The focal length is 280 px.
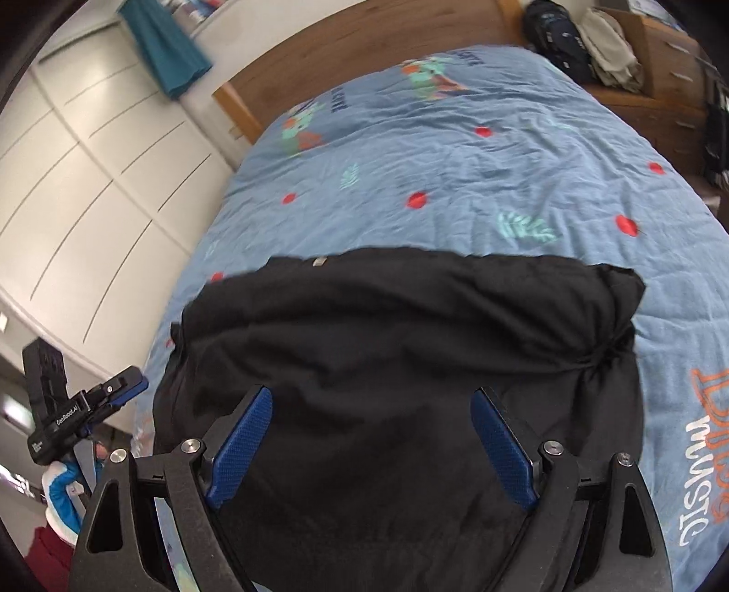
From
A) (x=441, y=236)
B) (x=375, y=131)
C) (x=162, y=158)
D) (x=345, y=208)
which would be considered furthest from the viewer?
(x=162, y=158)

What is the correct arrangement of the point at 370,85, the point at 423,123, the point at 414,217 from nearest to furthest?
the point at 414,217, the point at 423,123, the point at 370,85

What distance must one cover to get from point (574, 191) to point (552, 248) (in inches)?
5.35

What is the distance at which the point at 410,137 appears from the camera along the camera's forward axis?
0.65 meters

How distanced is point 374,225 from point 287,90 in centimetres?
118.2

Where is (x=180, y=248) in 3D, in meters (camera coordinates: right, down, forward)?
(-0.921, -0.250, 1.183)

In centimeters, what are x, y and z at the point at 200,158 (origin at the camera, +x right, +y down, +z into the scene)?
(-98.3, -83.7, 134.0)

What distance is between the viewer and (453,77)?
2.317 feet

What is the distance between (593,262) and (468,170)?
0.30 meters

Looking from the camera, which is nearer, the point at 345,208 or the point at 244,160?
the point at 345,208

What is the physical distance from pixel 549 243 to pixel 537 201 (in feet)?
0.30

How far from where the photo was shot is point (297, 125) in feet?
3.29

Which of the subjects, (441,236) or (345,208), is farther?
(345,208)

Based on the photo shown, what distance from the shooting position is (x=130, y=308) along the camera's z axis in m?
0.90

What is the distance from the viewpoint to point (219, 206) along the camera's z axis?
1461 millimetres

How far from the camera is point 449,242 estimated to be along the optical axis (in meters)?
0.40

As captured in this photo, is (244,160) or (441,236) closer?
(441,236)

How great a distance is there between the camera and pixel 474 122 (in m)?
0.57

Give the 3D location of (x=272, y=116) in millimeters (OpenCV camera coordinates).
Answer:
(-501, -977, 1250)

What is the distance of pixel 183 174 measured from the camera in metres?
1.23

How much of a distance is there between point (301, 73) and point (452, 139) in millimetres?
1006

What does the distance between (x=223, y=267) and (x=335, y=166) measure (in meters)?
0.42

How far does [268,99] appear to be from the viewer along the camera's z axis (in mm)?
1161
